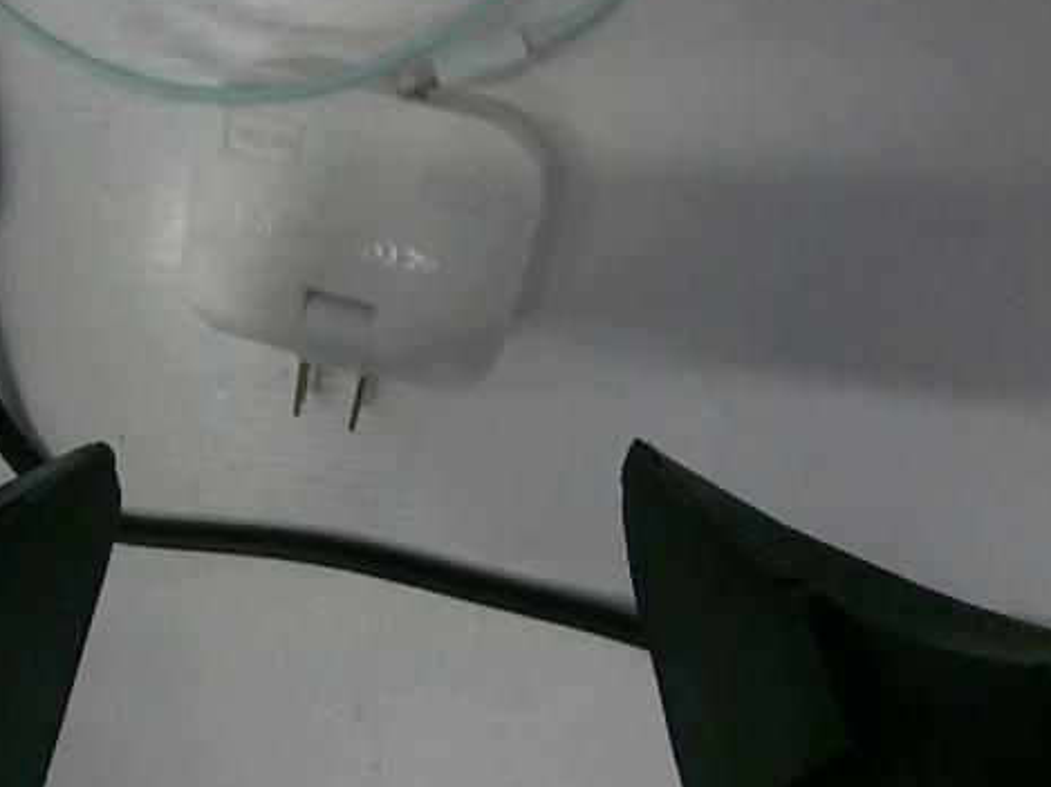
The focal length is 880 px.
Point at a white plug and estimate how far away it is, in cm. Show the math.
Position in the image: (361, 227)
Opposite edges: (184, 247), (524, 269)
Apparent size = √((524 − 184)² + (269 − 247)²) = 341 px
Physical size ≈ 7.1 cm
Depth = focal length × physical size ÷ apparent size = 880 × 7.1 ÷ 341 = 18.3 cm
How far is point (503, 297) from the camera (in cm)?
17.8
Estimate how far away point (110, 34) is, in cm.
17.0
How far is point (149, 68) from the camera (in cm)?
17.2
